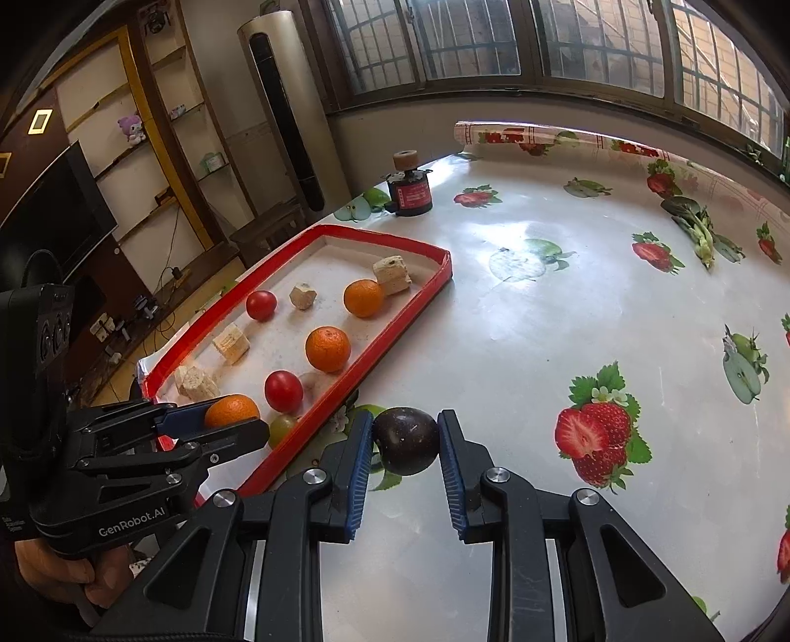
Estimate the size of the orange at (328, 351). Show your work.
True size ≈ 3.5 cm
Endpoints: (328, 326), (328, 372)
Size in the image = 372 - 326 = 46 px
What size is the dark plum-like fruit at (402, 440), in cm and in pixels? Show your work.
True size ≈ 2.4 cm
Endpoints: (379, 449), (437, 427)
Size in the image = sqrt((437 - 379)^2 + (449 - 427)^2) = 62 px
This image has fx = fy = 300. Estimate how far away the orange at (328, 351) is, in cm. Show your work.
Distance from the camera = focal length * true size / size in the image = 300 * 3.5 / 46 = 22.8 cm
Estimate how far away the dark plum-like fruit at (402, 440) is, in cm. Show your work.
Distance from the camera = focal length * true size / size in the image = 300 * 2.4 / 62 = 11.6 cm
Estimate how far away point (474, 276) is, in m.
0.287
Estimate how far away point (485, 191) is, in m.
0.422
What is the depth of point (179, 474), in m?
0.087
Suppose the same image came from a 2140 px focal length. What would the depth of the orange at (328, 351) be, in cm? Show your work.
Distance from the camera = focal length * true size / size in the image = 2140 * 3.5 / 46 = 162.8 cm
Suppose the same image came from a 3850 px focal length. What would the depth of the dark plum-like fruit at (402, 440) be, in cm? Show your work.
Distance from the camera = focal length * true size / size in the image = 3850 * 2.4 / 62 = 149.0 cm
